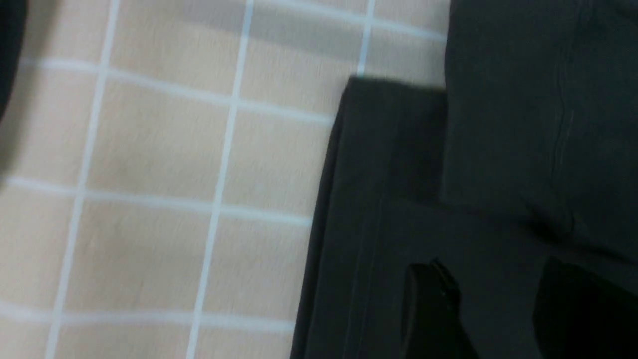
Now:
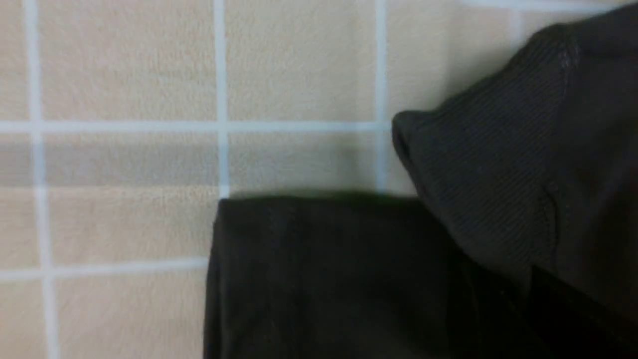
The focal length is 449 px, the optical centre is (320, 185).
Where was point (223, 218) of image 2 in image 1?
[363, 87]
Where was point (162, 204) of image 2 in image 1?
[319, 70]
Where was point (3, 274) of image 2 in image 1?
[205, 95]
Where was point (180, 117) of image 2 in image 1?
[345, 8]
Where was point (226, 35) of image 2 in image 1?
out of view
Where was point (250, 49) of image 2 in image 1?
out of view
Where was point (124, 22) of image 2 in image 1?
out of view
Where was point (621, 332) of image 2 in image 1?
on the gripper
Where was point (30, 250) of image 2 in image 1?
[226, 82]
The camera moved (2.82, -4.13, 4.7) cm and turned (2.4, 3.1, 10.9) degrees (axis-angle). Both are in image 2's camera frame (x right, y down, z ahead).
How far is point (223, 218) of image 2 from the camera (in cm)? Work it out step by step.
Match in image 1: (363, 87)
Lens distortion: small
Corrected for the turn = (363, 87) rotated by (-2.4, -3.1, -10.9) degrees = (321, 103)
Disparity in y = 103 - 218 = -115 px
Pixels from centre = 103 - 185 = -82 px
Depth = (focal length * move down - pixels from centre * move ahead) / disparity = (449 * (-4.13) - (-82) * 4.7) / (-115) = (-1854.37 - (-385.4)) / (-115) = -1468.97 / (-115) = 12.8 cm
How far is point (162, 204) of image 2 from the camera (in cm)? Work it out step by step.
Match in image 1: (319, 70)
Lens distortion: small
Corrected for the turn = (319, 70) rotated by (-2.4, -3.1, -10.9) degrees = (275, 94)
Disparity in x = 275 - 162 = 113 px
Pixels from centre = 275 - 320 = -45 px
Depth = (focal length * move right - pixels from centre * move ahead) / disparity = (449 * 2.82 - (-45) * 4.7) / 113 = (1266.18 - (-211.5)) / 113 = 1477.68 / 113 = 13.1 cm
